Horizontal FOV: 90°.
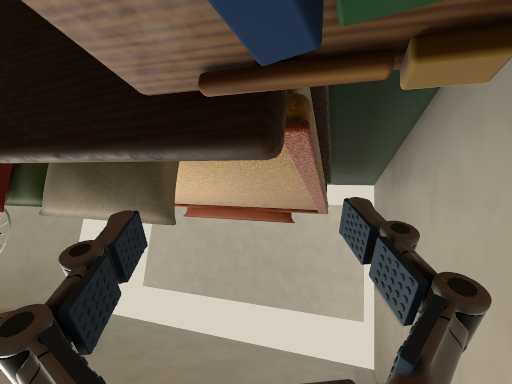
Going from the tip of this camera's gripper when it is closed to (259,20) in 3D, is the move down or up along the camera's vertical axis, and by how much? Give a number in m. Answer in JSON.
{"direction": "up", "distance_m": 0.130}

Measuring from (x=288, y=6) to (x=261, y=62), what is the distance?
0.055 meters

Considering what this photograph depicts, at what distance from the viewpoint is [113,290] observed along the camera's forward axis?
4.05 inches

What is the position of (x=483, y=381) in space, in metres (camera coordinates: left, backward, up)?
(-0.911, -1.024, -0.759)

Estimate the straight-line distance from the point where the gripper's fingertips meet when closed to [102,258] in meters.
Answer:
0.067

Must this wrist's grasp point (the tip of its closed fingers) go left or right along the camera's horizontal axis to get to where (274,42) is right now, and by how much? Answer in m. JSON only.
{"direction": "right", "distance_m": 0.020}

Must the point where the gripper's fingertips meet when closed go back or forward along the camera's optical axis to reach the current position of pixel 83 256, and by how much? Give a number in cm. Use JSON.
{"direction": "back", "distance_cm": 4.2}

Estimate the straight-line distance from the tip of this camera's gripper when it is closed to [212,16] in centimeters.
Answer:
20.5

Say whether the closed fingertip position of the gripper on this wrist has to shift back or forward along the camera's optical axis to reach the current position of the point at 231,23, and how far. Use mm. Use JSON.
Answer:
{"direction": "forward", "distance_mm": 35}

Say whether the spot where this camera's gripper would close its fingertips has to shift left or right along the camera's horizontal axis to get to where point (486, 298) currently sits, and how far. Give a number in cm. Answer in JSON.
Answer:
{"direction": "right", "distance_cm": 7.5}

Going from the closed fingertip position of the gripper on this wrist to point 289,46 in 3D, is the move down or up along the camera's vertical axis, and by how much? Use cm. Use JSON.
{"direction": "up", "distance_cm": 12.4}

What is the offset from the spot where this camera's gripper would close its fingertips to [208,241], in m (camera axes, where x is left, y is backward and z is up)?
(1.369, -7.263, -1.417)

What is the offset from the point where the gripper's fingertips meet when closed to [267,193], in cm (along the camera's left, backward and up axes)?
(-10.5, -205.7, 0.3)

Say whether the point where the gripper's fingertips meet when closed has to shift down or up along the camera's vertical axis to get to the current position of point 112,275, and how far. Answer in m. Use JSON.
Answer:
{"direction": "down", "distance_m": 0.018}

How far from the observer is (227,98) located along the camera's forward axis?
1.370 ft

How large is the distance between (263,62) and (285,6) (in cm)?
5.4

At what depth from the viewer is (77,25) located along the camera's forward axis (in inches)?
10.23

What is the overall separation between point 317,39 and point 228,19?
64 mm

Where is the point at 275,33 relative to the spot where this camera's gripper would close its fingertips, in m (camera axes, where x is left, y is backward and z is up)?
(-0.020, -0.041, 0.127)

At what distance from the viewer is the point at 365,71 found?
258 millimetres
